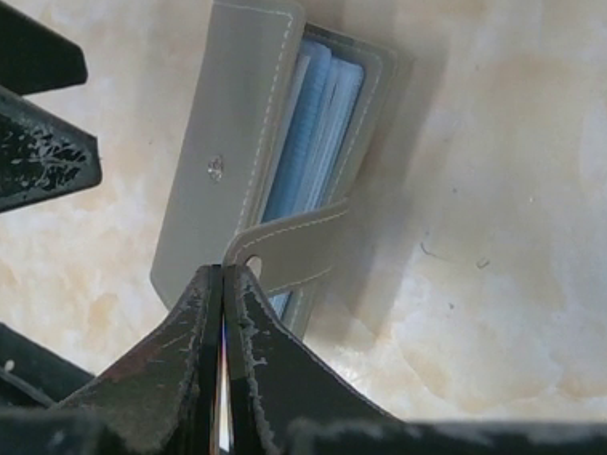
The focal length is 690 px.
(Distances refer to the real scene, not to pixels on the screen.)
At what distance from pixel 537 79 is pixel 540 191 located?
3.0 centimetres

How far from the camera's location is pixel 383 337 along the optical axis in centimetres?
22.1

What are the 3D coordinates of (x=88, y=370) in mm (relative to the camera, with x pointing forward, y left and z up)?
(309, 97, -65)

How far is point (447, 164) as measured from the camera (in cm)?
20.5

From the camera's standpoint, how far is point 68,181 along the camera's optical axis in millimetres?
154

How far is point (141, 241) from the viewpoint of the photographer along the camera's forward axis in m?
0.282

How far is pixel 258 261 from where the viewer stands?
160 mm

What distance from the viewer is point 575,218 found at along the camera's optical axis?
186 millimetres

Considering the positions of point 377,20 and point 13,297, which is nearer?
point 377,20

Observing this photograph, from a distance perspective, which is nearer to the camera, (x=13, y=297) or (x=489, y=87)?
(x=489, y=87)

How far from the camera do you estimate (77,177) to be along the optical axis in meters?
0.155

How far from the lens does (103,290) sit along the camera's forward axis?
0.981 feet

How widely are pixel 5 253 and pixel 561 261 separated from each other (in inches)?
10.55

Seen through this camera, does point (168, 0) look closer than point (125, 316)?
Yes

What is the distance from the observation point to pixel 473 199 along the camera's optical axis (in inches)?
7.91

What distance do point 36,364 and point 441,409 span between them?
215 mm

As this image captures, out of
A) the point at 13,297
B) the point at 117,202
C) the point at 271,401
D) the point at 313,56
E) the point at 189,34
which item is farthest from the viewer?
the point at 13,297

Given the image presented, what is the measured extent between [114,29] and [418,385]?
7.35 inches

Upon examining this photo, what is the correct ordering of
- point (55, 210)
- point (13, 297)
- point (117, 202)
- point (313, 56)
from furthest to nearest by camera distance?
point (13, 297) → point (55, 210) → point (117, 202) → point (313, 56)

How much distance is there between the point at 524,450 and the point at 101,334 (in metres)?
0.288

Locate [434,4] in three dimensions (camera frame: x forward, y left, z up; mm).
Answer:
(203, -38, 66)

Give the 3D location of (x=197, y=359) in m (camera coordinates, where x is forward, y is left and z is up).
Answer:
(0.093, 0.014, -0.018)

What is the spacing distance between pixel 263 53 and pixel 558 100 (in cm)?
7.8
